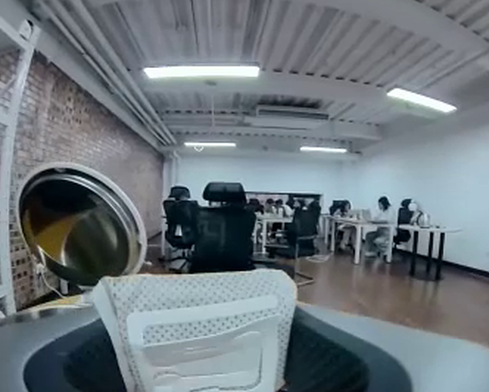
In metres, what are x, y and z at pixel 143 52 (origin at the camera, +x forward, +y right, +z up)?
(2.276, -1.197, 1.768)

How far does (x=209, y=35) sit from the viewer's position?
1.968 meters

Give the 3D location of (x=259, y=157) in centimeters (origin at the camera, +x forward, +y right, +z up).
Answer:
(453.9, 32.2, 80.0)

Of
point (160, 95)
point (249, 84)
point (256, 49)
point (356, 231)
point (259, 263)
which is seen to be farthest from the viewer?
point (356, 231)

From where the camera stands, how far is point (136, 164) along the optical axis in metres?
3.713

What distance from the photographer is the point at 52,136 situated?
5.283 feet

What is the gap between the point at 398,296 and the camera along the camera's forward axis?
2123 millimetres

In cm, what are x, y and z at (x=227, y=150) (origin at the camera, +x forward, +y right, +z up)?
(455.6, -34.5, 93.4)

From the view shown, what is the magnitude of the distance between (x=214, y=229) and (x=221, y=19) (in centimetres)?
202.8

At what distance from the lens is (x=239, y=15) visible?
183.6 cm

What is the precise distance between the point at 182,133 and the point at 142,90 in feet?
5.492

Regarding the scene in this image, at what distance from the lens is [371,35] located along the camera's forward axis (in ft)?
6.510

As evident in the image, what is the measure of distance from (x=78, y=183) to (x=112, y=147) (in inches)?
129.00

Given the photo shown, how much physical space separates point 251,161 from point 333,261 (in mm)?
2451

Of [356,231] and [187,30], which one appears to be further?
[356,231]

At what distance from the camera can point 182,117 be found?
414.2 cm

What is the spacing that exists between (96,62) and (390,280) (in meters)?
4.354

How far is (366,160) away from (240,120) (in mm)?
2926

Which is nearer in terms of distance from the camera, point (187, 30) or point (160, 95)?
point (187, 30)

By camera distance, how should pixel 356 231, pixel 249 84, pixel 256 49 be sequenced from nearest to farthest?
pixel 256 49
pixel 249 84
pixel 356 231

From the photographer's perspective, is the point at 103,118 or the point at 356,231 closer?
the point at 103,118

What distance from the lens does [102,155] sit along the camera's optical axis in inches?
100.87

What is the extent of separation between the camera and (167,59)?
246.8cm
